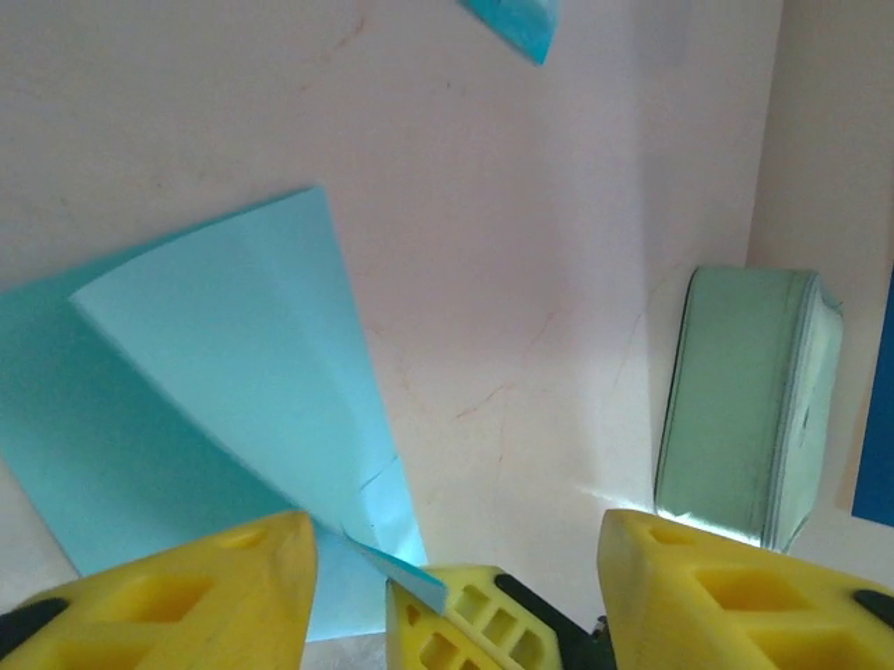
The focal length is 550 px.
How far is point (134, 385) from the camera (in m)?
0.134
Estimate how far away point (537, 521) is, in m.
0.304
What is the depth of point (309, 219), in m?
0.166
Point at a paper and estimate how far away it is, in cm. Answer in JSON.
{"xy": [187, 401], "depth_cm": 14.4}
